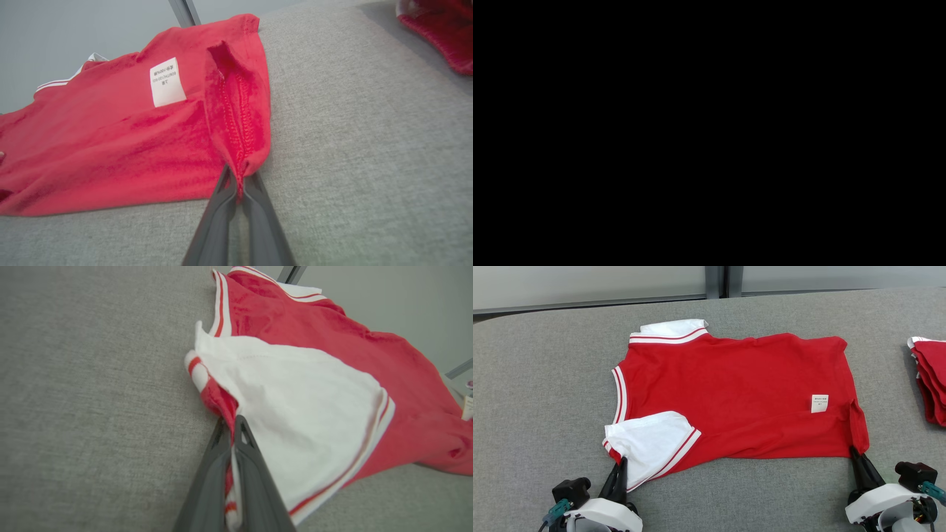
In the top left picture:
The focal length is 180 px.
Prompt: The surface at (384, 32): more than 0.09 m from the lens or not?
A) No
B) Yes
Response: B) Yes

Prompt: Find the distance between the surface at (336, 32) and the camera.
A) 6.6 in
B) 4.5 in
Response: A) 6.6 in

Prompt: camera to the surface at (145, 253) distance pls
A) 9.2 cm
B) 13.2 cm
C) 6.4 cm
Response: A) 9.2 cm

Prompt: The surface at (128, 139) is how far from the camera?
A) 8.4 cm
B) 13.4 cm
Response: B) 13.4 cm

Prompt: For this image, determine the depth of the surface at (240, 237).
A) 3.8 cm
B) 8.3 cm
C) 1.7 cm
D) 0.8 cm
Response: B) 8.3 cm

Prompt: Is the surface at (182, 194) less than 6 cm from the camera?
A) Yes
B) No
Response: B) No

